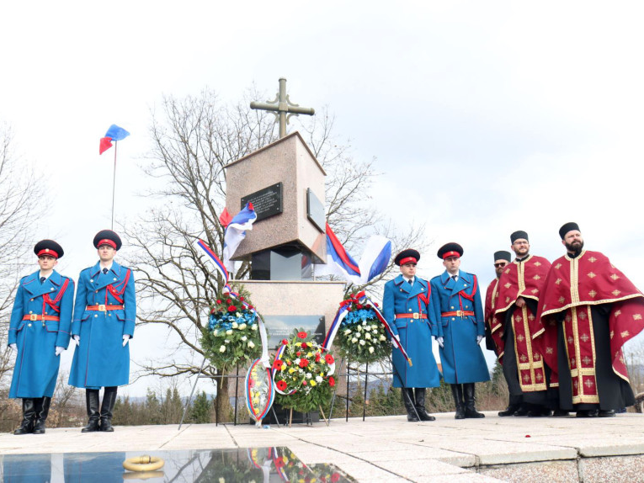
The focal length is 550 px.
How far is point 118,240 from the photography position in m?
6.34

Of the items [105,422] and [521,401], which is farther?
[521,401]

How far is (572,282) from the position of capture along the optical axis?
20.3 feet

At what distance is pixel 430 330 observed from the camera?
6852 mm

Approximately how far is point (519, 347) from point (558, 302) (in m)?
0.80

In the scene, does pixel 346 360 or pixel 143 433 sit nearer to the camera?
pixel 143 433

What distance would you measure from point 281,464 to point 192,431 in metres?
3.55

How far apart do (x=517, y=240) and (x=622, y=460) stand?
179 inches

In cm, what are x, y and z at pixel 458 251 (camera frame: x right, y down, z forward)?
(179, 13, 728)

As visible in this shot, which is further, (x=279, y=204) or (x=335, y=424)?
(x=279, y=204)

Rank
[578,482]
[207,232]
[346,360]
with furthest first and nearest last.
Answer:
[207,232] → [346,360] → [578,482]

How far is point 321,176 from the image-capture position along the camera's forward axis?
28.6 feet

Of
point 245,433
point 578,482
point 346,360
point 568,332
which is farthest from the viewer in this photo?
point 346,360

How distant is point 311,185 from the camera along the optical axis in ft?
26.3

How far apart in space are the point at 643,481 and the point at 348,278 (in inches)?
219

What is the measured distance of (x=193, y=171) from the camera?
1699cm

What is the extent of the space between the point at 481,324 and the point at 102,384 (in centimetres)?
451

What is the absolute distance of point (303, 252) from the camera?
7.79 meters

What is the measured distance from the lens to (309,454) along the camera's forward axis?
296 centimetres

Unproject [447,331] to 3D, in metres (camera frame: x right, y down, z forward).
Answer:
(1.57, 1.12, 6.95)

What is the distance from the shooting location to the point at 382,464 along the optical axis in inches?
96.8

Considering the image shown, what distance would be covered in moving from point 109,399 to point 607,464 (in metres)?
4.93

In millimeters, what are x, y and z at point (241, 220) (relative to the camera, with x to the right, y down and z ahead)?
(-1082, -287, 7432)
